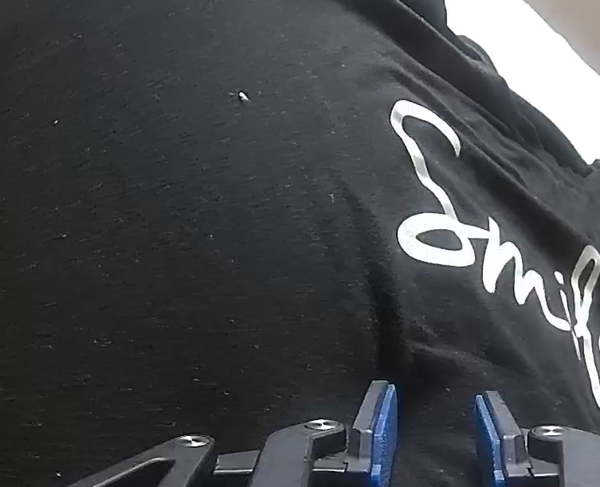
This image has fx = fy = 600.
Depth to pixel 5,181, please.
1. 0.07 meters
2. 0.20 meters
3. 0.12 meters
Answer: 3. 0.12 meters
Depth to the black T-shirt at 125,186, please.
1. 0.20 meters
2. 0.10 meters
3. 0.28 meters
4. 0.14 meters
Answer: 4. 0.14 meters
Depth to pixel 229,147, please.
1. 0.36 meters
2. 0.25 meters
3. 0.17 meters
4. 0.53 meters
Answer: 3. 0.17 meters
Depth to pixel 23,301, please.
1. 0.11 meters
2. 0.46 meters
3. 0.22 meters
4. 0.96 meters
Answer: 1. 0.11 meters
Depth to pixel 574,80, please.
1. 0.31 meters
2. 0.66 meters
3. 1.41 meters
4. 2.99 meters
Answer: 2. 0.66 meters
Depth to pixel 30,204, please.
1. 0.21 meters
2. 0.60 meters
3. 0.12 meters
4. 0.35 meters
Answer: 3. 0.12 meters
What distance is there between the black T-shirt at 125,186 and pixel 30,204?
1. 0.03 meters
2. 0.05 meters
Answer: 1. 0.03 meters
Does pixel 253,61 or pixel 22,405 sit farther from the camera?
1. pixel 253,61
2. pixel 22,405
Answer: 1. pixel 253,61
